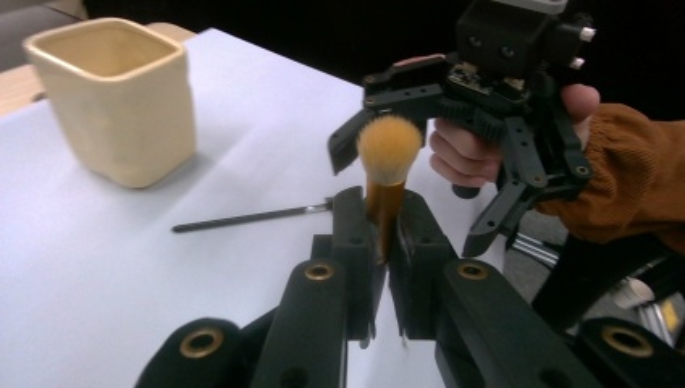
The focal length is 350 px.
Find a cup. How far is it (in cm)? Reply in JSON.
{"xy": [110, 65], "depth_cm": 30.1}
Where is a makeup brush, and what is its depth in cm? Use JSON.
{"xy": [388, 141], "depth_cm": 7.2}
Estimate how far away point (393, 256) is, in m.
0.092
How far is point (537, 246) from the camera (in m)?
1.320
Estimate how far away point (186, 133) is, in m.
0.318
